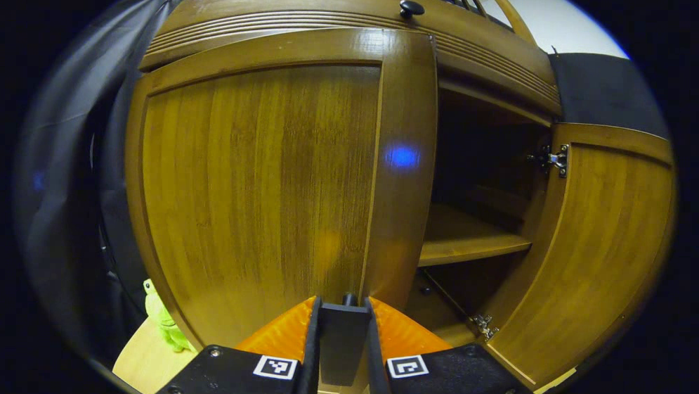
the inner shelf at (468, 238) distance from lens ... 29cm
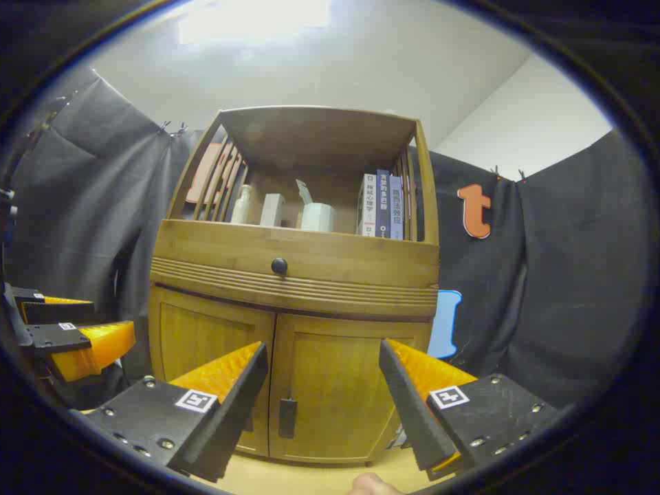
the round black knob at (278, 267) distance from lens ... 32cm
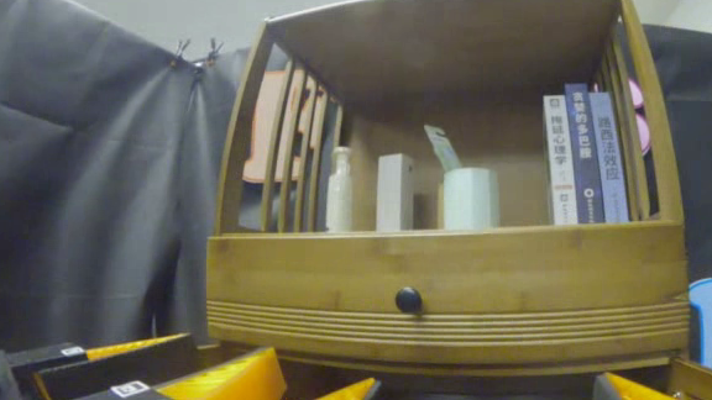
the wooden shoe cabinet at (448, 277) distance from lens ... 36cm
